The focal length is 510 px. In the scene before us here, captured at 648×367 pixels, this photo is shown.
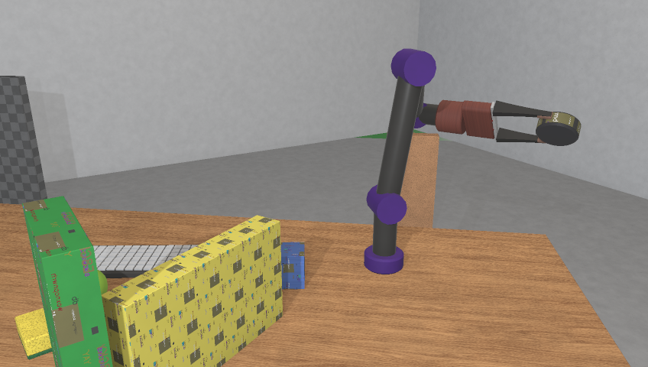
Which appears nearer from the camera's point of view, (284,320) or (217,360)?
(217,360)

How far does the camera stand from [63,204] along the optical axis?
2.222 ft

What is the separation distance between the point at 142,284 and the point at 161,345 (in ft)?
0.285

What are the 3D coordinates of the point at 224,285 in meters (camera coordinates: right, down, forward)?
(-0.150, 0.154, 0.768)

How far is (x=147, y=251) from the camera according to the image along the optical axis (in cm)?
113.6

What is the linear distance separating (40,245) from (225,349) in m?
0.345

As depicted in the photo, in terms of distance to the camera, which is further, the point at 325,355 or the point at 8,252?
the point at 8,252

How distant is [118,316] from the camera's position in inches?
24.77

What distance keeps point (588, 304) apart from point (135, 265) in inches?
35.67

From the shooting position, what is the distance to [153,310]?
25.81 inches

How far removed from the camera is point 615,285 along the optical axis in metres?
2.520

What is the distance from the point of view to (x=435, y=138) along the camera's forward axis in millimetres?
2822

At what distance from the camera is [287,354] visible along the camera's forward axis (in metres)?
0.825

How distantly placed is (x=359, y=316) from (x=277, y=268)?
178mm

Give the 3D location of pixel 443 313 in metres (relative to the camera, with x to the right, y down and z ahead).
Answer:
(0.219, 0.239, 0.935)

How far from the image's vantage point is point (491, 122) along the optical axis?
113.4 centimetres

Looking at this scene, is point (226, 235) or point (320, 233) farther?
point (320, 233)

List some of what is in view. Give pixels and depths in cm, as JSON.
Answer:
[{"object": "can", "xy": [558, 129], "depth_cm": 105.8}, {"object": "box", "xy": [199, 301], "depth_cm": 72.8}, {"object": "sponge", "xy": [34, 333], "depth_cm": 81.9}]
